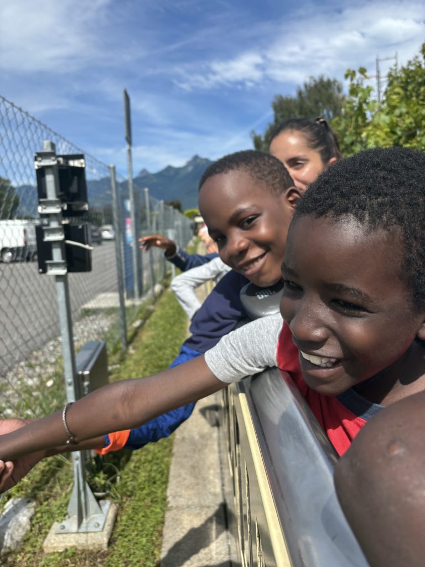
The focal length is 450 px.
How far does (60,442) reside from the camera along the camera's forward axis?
1.43 m

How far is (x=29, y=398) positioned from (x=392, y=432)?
345 cm

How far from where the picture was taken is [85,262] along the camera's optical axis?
8.40 ft

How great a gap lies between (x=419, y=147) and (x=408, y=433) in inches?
134

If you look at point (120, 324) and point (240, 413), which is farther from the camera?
point (120, 324)

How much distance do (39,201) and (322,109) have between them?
34.7 metres

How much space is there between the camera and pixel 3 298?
6262 mm

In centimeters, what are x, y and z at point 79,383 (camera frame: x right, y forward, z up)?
(-81, 278, -61)

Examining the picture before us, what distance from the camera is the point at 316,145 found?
2822 millimetres

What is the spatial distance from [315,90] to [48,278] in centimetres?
3068

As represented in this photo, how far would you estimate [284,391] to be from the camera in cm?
110

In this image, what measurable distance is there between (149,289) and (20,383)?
575 cm

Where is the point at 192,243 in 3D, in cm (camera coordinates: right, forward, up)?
(-111, 2567, 227)

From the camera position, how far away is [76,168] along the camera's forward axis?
8.48ft

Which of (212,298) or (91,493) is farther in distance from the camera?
(91,493)

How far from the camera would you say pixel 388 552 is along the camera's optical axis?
47 cm

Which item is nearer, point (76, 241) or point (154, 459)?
point (76, 241)

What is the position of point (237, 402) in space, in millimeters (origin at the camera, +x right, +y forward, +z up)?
(84, 1547, -404)

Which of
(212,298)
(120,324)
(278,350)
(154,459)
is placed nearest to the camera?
(278,350)

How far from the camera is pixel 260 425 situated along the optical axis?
1060 millimetres

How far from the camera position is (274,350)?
4.16 ft

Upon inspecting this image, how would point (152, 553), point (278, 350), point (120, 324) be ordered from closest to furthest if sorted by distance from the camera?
point (278, 350) < point (152, 553) < point (120, 324)

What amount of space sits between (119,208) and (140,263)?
89.1 inches
